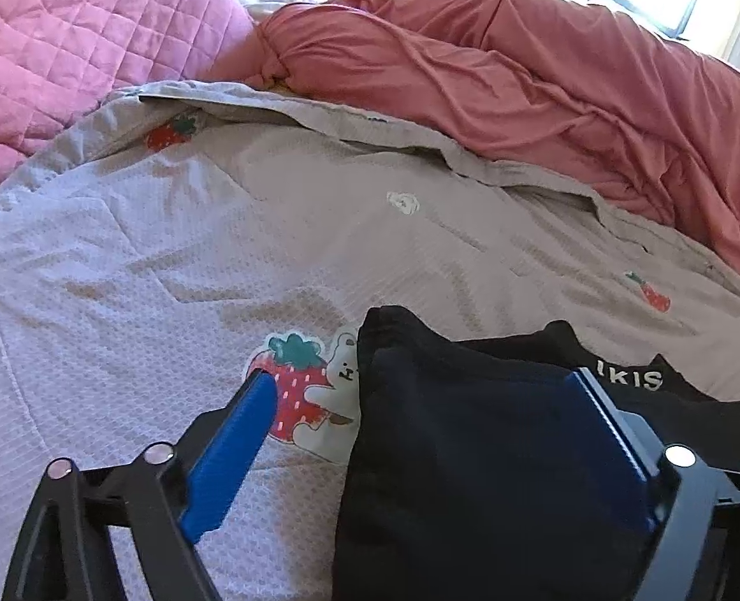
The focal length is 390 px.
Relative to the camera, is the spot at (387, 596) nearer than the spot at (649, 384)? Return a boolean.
true
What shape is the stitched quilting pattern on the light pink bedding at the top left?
Diamond shapes
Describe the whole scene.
A two-jawed gripper with blue pads is reaching over a bed with a pale cover decorated with strawberries and a bear. A black piece of fabric with light lettering lies in front of it. Pink bedding is bunched up toward the back, with a bright window partly visible at the top right.
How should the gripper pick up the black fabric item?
Pinch a raised fold of the black fabric between the jaws and lift gently, without catching the sheet underneath.
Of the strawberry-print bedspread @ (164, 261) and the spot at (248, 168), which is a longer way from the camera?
spot at (248, 168)
